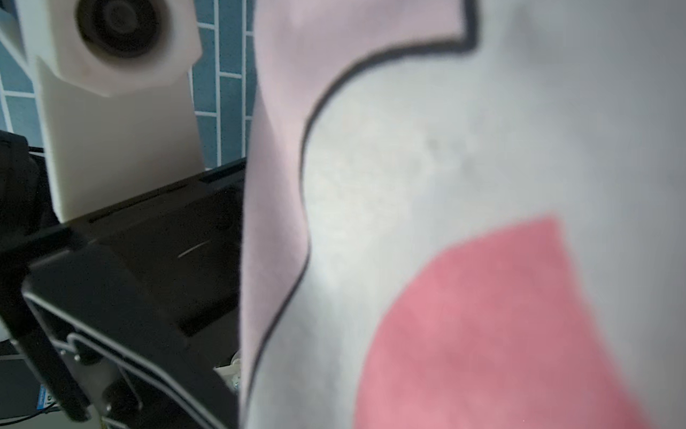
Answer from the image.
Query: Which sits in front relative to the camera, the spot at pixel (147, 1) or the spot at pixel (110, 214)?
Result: the spot at pixel (147, 1)
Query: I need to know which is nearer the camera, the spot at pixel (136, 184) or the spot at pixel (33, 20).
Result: the spot at pixel (33, 20)
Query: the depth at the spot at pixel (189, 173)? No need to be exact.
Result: about 14 centimetres
